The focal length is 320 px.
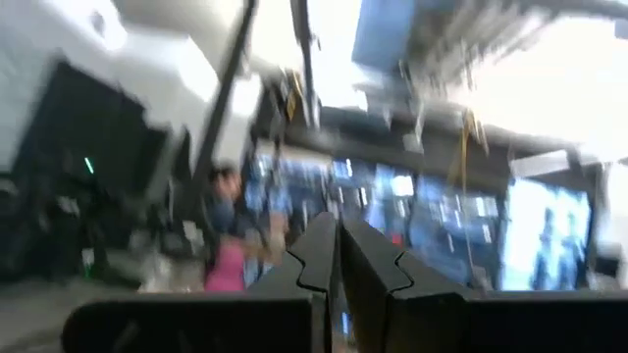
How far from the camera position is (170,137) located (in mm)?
3728

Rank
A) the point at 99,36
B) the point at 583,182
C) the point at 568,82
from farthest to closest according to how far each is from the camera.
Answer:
the point at 583,182, the point at 568,82, the point at 99,36

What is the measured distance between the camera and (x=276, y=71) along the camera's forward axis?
3905mm

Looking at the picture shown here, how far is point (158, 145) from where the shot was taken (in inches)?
141.35

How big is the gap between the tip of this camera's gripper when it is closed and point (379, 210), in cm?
468.5

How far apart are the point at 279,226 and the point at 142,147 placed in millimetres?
2120

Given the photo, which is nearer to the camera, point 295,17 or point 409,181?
point 295,17

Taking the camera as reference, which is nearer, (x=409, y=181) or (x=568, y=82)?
(x=568, y=82)

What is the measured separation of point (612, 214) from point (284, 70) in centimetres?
459.0

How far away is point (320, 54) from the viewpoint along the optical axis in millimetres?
3527

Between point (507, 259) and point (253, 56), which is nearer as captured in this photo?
point (253, 56)

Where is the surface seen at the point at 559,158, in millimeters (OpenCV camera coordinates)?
(3372, -212, 4300)

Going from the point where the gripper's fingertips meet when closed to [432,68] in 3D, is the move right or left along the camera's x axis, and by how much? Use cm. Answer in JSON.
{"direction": "right", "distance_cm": 130.0}

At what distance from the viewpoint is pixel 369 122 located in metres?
4.79

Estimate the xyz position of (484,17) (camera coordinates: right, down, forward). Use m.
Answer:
(1.493, -1.362, 2.743)

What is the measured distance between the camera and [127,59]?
3.08 m

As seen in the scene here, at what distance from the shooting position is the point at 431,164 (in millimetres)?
4670

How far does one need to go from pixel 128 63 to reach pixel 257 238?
7.699 feet

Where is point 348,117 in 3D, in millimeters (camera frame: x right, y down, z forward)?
(550, -854, 4806)

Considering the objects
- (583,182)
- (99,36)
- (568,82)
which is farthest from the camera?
(583,182)

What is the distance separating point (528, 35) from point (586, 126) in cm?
171.9

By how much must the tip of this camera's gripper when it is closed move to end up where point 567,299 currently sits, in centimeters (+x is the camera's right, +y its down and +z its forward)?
(1.7, -0.5, -7.5)

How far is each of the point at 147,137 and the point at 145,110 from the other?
0.954 ft

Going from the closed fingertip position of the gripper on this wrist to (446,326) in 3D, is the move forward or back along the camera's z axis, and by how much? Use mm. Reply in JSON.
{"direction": "back", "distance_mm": 70}

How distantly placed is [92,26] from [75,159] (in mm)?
2639

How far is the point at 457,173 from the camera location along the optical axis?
4631 mm

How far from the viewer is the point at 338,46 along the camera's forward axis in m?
3.37
